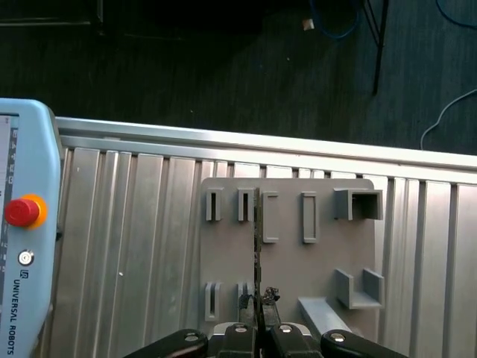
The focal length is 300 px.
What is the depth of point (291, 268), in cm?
34.6
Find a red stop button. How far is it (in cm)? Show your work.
Pixel: (22, 212)
Endpoints: (22, 198), (22, 226)
Apparent size = 226 − 198 = 28 px
Real size ≈ 2.8 cm
Depth = focal length × real size ÷ apparent size = 300 × 2.8 ÷ 28 = 30.0 cm
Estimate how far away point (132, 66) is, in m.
1.163
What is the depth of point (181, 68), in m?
1.158
